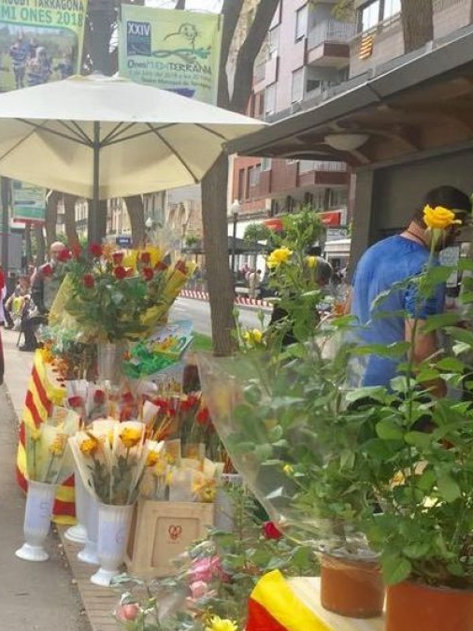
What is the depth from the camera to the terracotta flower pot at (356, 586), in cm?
171.3
